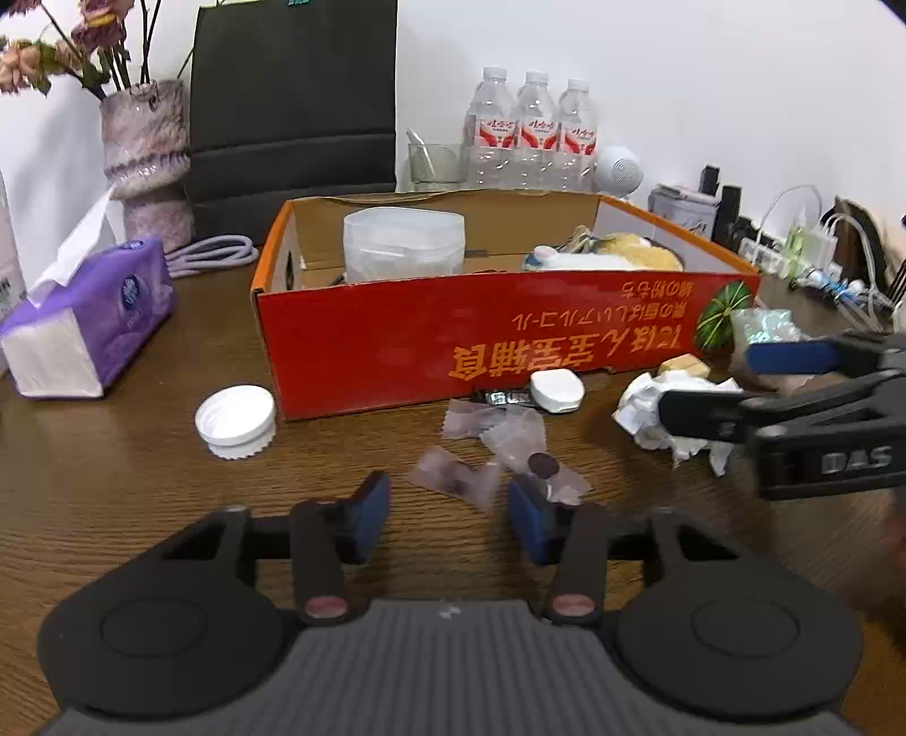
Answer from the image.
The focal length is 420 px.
> If you extend the line from the crumpled white tissue through the white bottle cap near column 235, row 419 beyond the white bottle cap near column 235, row 419, does it keep heading left or right horizontally?
A. right
B. left
B.
> Wiping the photo from its right edge toward its left edge, which gets reached sooner, the white bottle cap near column 235, row 419 or the crumpled white tissue?
A. the white bottle cap
B. the crumpled white tissue
B.
